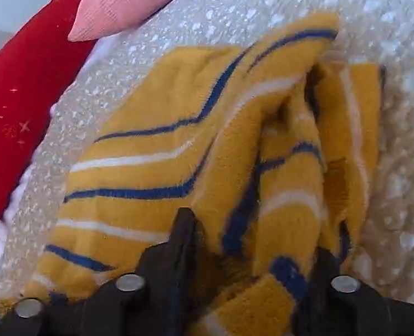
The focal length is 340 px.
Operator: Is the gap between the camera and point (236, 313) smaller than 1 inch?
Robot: no
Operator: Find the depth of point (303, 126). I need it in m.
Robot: 0.118 metres
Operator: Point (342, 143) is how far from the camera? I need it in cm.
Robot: 13.2 centimetres
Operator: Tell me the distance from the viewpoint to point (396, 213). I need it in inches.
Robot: 5.3 inches
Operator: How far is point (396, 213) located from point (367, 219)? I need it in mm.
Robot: 14 millimetres
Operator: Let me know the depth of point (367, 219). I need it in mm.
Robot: 145 millimetres
